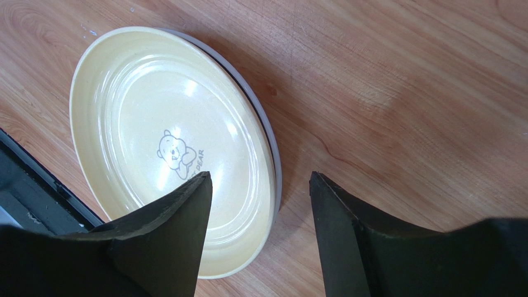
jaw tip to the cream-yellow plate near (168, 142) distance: 10.7 centimeters
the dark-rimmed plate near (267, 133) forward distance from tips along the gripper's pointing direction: 3.4 centimeters
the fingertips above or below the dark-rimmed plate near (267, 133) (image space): below
